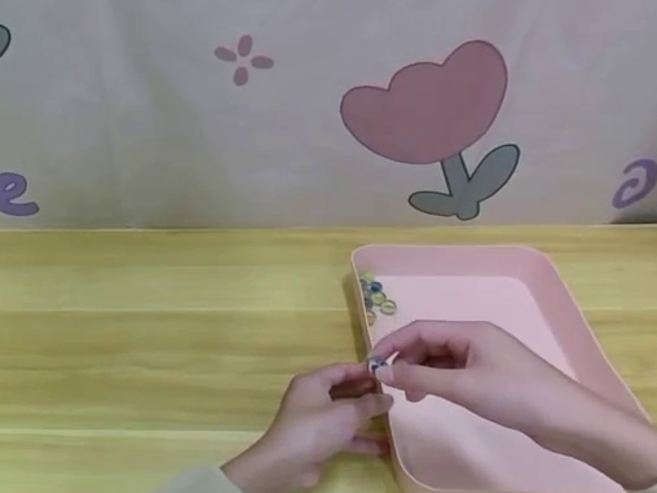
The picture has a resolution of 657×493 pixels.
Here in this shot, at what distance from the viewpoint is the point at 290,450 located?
39.0 centimetres

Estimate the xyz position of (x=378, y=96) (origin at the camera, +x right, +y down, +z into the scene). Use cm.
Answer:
(4.2, -15.2, 57.4)

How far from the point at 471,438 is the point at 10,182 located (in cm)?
50.0

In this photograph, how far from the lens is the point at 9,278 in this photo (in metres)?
0.561

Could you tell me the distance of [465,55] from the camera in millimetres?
565

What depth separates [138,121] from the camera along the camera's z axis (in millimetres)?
545

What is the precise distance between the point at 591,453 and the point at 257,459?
184mm

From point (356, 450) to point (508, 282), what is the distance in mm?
253

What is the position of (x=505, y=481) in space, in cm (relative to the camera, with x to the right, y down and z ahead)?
(12.3, 18.9, 47.7)

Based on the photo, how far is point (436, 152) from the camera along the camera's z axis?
64.0cm

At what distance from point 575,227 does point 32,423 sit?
23.85 inches

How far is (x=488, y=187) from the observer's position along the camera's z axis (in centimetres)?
69.3

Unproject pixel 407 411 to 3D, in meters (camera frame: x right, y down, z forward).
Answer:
(0.061, 0.151, 0.523)

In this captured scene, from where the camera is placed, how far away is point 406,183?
0.664 metres

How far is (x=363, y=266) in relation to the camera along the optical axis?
619 mm

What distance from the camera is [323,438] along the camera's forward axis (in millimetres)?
406
